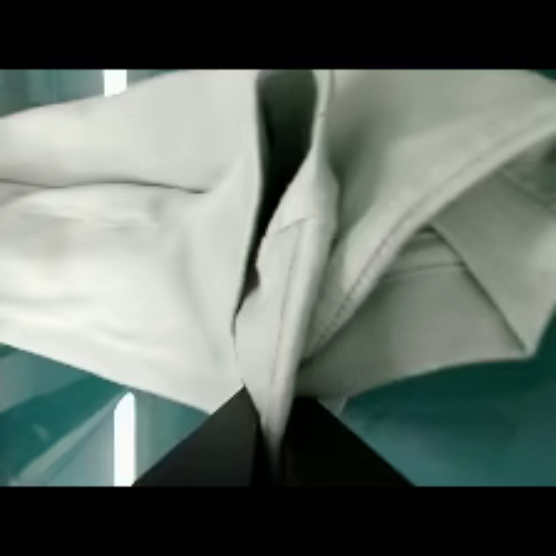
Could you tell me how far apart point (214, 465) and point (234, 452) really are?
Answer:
7 mm
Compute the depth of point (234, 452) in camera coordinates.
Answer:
117 mm
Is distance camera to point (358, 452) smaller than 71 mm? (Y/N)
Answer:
N
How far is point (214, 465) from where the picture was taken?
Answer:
112 mm
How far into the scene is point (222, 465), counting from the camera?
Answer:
112 mm
